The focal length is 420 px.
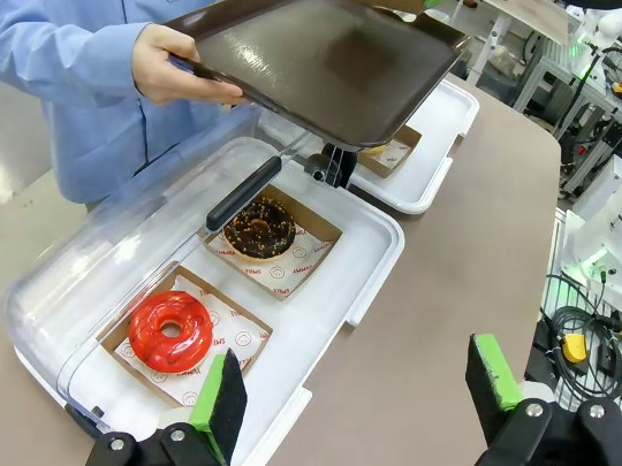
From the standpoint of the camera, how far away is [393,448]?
41.9 cm

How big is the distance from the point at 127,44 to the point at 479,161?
667 millimetres

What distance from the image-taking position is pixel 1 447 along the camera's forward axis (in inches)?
12.44

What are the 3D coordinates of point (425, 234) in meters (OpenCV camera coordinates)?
(0.174, 0.002, 0.618)

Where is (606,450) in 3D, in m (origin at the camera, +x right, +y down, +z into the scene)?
(0.067, 0.050, 0.069)

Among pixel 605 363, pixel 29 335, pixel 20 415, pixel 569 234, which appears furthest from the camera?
pixel 569 234

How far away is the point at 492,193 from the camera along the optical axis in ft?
2.34

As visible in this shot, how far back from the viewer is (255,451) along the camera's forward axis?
37.1 cm

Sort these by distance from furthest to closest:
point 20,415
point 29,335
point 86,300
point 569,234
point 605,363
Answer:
1. point 569,234
2. point 605,363
3. point 86,300
4. point 20,415
5. point 29,335

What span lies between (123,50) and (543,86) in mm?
3273

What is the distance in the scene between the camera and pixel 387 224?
0.58 m

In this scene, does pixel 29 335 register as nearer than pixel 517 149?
Yes

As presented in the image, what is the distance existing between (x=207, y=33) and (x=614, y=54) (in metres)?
3.01

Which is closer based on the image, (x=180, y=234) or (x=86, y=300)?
(x=86, y=300)

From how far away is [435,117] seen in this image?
0.81 m

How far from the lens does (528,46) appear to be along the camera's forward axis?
11.623 feet

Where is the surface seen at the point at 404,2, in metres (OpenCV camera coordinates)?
(0.113, -0.279, 0.444)

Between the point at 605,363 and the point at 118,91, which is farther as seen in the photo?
the point at 605,363

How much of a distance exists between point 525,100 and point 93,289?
2.39 m

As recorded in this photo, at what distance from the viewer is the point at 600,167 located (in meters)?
2.03

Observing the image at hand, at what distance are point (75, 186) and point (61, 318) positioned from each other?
22.8cm

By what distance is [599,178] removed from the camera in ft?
6.11

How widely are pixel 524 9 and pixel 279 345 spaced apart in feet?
7.44
